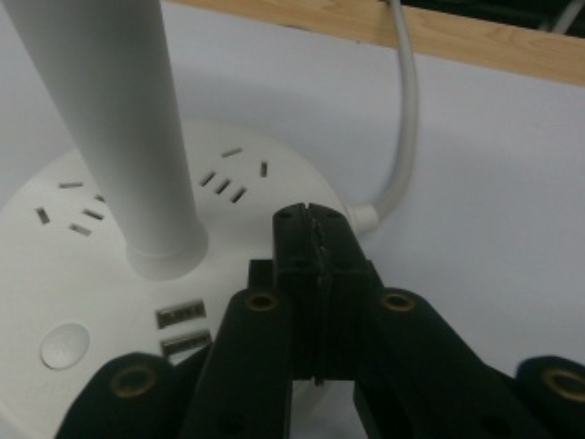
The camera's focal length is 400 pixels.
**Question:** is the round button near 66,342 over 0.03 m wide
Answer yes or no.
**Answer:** no

